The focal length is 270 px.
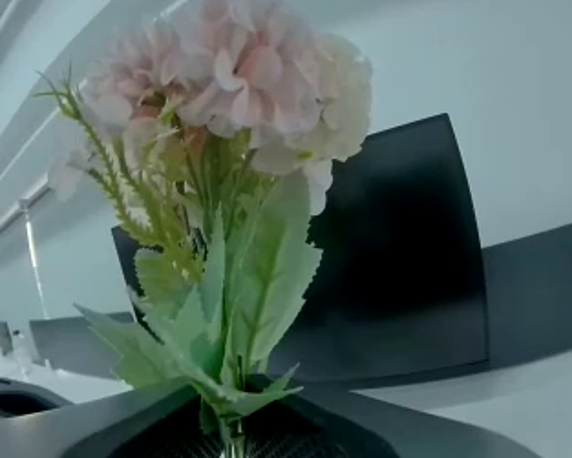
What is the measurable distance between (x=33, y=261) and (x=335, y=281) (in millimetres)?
1919

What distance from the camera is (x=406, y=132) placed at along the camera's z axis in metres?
0.344

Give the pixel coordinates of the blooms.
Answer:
(234, 99)

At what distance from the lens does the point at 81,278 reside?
1.137 m

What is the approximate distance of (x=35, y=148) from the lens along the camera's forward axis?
39.34 inches

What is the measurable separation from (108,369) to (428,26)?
4.284 feet

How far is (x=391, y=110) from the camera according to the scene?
54.7cm

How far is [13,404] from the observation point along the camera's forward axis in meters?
0.131

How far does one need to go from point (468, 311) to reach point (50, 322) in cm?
131.3

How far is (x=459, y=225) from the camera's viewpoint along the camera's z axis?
0.338 metres

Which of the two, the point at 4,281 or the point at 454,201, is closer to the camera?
the point at 454,201

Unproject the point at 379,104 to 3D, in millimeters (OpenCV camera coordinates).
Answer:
(200, -258, 554)

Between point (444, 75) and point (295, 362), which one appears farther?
point (444, 75)

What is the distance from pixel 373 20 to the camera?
54.2 centimetres

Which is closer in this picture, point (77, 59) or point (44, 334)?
point (77, 59)

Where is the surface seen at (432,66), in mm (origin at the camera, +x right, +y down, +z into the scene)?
(314, -335, 515)

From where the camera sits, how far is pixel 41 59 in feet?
2.429

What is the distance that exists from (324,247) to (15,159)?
166.4 cm
